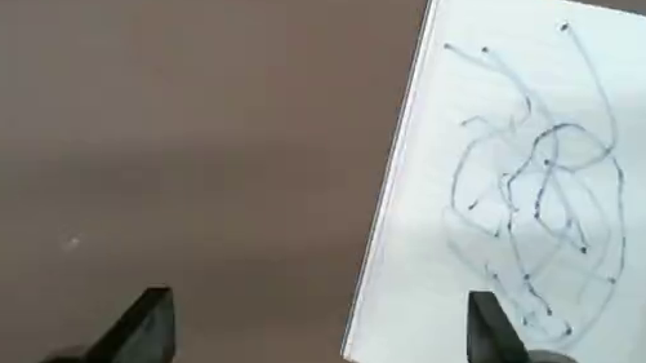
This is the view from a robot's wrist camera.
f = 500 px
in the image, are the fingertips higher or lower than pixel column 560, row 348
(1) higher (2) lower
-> 1
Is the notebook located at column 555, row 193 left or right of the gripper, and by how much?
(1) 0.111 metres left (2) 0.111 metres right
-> 2
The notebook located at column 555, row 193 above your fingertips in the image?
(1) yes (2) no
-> 1
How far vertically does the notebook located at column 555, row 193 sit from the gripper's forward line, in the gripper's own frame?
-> 0.008 metres up
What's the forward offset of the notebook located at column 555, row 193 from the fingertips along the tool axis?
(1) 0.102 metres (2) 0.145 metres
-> 1
